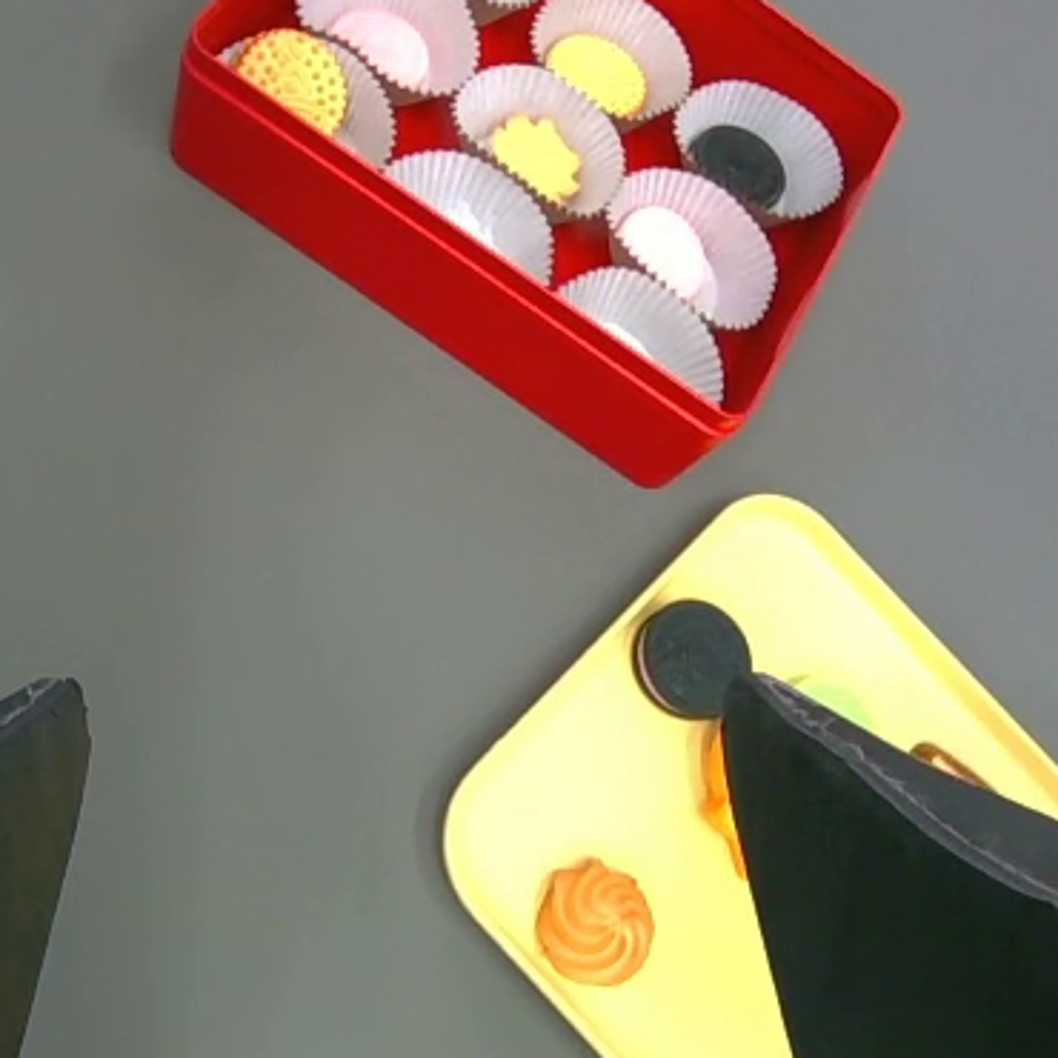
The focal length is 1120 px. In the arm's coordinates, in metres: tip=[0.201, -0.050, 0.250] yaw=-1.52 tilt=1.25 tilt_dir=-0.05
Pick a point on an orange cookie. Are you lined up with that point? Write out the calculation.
Orange cookie: pixel (287, 64)
Going straight down, the gripper lands at: (204, 866)
Offset right in the picture ≈ 0.010 m
Offset up in the picture ≈ 0.305 m
Picture right, in the arm's axes = (cos(yaw), sin(yaw)) = (cos(-1.52), sin(-1.52)) = (0.051, -0.999)
Picture up, in the arm's axes = (-sin(yaw), cos(yaw)) = (0.999, 0.051)
Move = offset right × picture right + offset up × picture up = 0.010 × (0.051, -0.999) + 0.305 × (0.999, 0.051) = (0.305, 0.006) m
New position = tip + move = (0.201, -0.050) + (0.305, 0.006) = (0.506, -0.044) m
Length of the move = √(0.305² + 0.006²) = 0.305 m
Lined up (within 0.02 m)? 0.305 ≥ 0.02, so no
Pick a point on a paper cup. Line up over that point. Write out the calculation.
Paper cup: pixel (484, 201)
Going straight down, the gripper lands at: (204, 866)
Offset right in the picture ≈ 0.093 m
Offset up in the picture ≈ 0.260 m
Picture right, in the arm's axes = (cos(yaw), sin(yaw)) = (cos(-1.52), sin(-1.52)) = (0.051, -0.999)
Picture up, in the arm's axes = (-sin(yaw), cos(yaw)) = (0.999, 0.051)
Move = offset right × picture right + offset up × picture up = 0.093 × (0.051, -0.999) + 0.260 × (0.999, 0.051) = (0.264, -0.080) m
New position = tip + move = (0.201, -0.050) + (0.264, -0.080) = (0.465, -0.130) m
Length of the move = √(0.264² + (-0.080)²) = 0.276 m
Already lined up (within 0.02 m)? 0.276 ≥ 0.02, so no
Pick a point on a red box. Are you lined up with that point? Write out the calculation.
Red box: pixel (313, 193)
Going straight down, the gripper lands at: (204, 866)
Offset right in the picture ≈ 0.021 m
Offset up in the picture ≈ 0.238 m
Picture right, in the arm's axes = (cos(yaw), sin(yaw)) = (cos(-1.52), sin(-1.52)) = (0.051, -0.999)
Picture up, in the arm's axes = (-sin(yaw), cos(yaw)) = (0.999, 0.051)
Move = offset right × picture right + offset up × picture up = 0.021 × (0.051, -0.999) + 0.238 × (0.999, 0.051) = (0.239, -0.009) m
New position = tip + move = (0.201, -0.050) + (0.239, -0.009) = (0.440, -0.059) m
Length of the move = √(0.239² + (-0.009)²) = 0.239 m
Lined up (within 0.02 m)? 0.239 ≥ 0.02, so no
